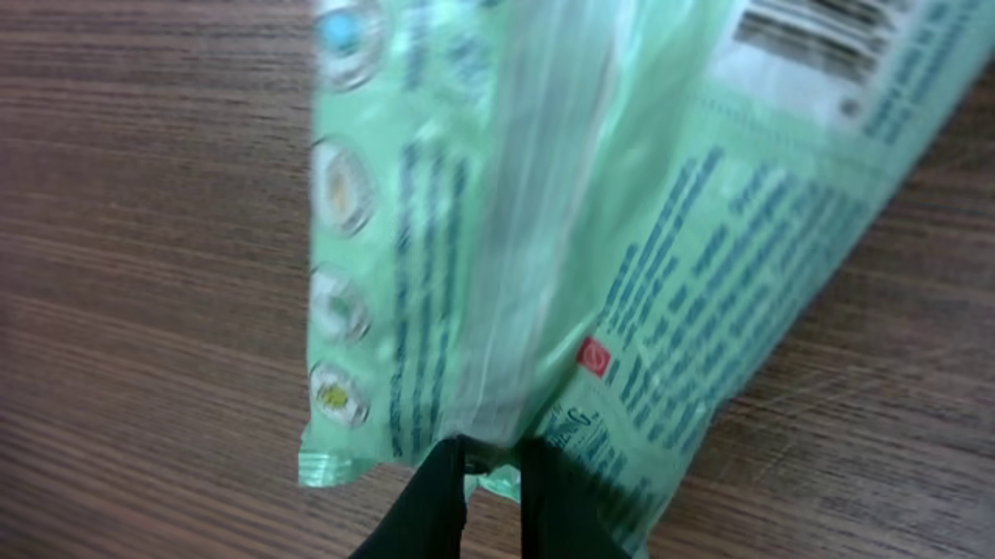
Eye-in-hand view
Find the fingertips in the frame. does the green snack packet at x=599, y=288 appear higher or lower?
higher
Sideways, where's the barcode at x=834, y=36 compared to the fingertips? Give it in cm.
5.1 centimeters right
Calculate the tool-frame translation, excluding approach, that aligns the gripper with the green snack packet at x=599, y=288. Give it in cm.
1.9 centimeters right, 3.3 centimeters up
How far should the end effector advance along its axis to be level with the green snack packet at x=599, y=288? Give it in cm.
around 0.7 centimeters
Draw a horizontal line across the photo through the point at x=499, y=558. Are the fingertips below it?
no
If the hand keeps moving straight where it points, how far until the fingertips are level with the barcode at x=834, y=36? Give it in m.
around 0.011 meters
